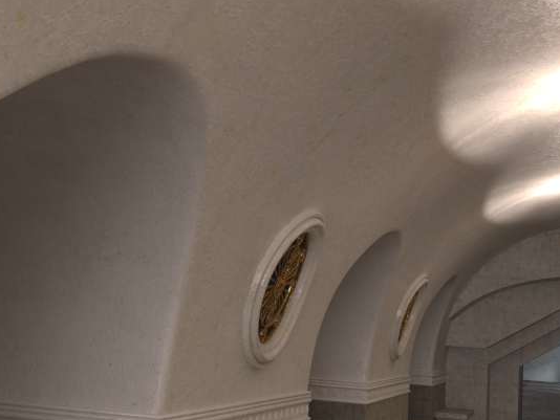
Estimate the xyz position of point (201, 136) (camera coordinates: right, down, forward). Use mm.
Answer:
(-396, -374, 4723)

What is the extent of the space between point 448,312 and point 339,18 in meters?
12.8

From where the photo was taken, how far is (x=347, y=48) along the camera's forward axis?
5.22 meters

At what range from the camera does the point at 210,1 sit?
389 cm

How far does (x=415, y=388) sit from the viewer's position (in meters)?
16.7

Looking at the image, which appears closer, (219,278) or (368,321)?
(219,278)

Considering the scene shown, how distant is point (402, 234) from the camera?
997 cm

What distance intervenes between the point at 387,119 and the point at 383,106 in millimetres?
314

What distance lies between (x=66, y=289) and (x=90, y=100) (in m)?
1.41

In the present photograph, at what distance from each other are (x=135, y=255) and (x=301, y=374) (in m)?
3.21

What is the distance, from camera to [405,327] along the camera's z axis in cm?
1303

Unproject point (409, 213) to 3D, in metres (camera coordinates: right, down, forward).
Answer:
(1.33, 0.03, 9.52)

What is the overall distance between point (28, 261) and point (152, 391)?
1.07 m

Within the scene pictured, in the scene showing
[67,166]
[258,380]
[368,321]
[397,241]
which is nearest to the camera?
[67,166]

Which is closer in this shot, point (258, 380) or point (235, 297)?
point (235, 297)

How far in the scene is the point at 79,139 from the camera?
495 centimetres

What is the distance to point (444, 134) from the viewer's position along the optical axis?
7.94 meters

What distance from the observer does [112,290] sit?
544 cm

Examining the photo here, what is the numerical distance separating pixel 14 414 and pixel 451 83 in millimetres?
3732

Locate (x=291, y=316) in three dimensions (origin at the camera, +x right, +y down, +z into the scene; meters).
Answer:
(0.09, 0.83, 7.34)

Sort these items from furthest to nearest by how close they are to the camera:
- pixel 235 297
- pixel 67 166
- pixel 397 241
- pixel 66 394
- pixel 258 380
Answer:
pixel 397 241 > pixel 258 380 > pixel 235 297 > pixel 66 394 > pixel 67 166

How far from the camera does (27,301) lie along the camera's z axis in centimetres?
561
